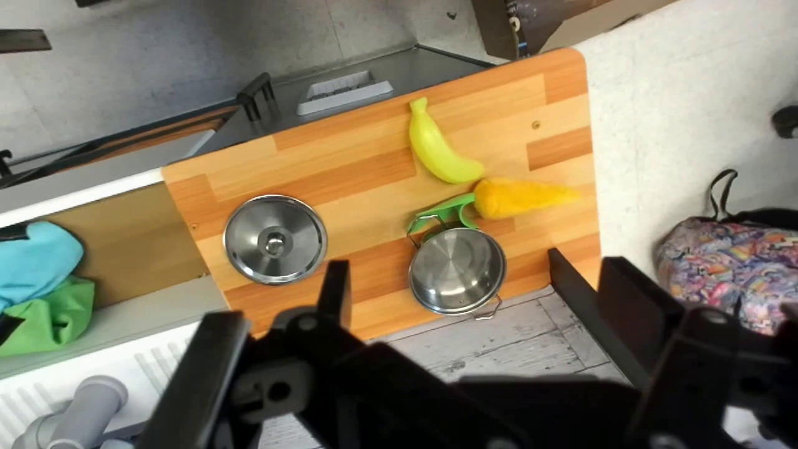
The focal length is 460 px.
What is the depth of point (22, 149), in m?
0.940
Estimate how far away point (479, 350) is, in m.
0.461
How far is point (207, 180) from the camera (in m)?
0.423
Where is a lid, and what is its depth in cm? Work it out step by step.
Location: (275, 232)
Edges: (223, 239), (326, 239)
Span in pixels = 326 - 223 = 103 px
Actual span: about 9.9 cm
Depth = focal length * actual span / span in pixels = 460 * 9.9 / 103 = 44.2 cm
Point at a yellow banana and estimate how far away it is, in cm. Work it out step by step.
Location: (456, 169)
Edges: (412, 116), (467, 181)
Span in pixels = sqrt((467 - 412)^2 + (181 - 116)^2) = 85 px
Actual span: about 8.0 cm
Depth = focal length * actual span / span in pixels = 460 * 8.0 / 85 = 43.3 cm
